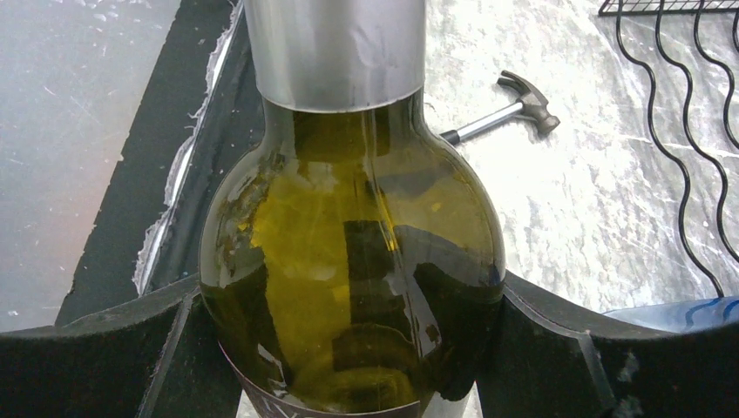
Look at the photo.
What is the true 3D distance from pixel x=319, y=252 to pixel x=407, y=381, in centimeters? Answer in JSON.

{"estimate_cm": 3.2}

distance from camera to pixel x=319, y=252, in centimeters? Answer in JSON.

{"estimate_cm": 6.8}

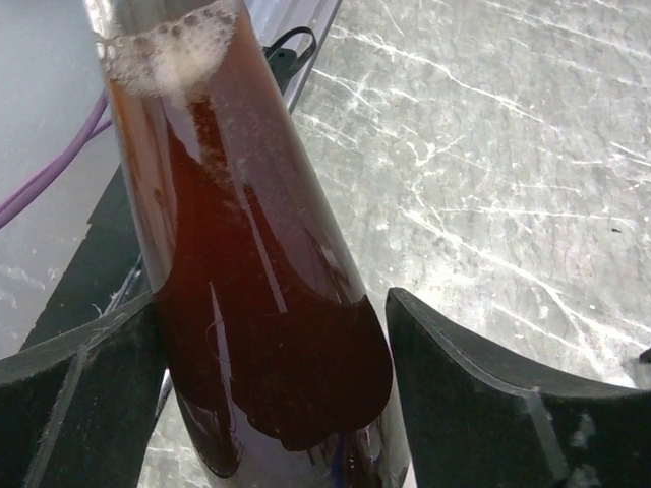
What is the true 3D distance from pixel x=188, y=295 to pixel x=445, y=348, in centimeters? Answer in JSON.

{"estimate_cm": 6.0}

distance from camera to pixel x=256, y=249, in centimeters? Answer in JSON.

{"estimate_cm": 10.3}

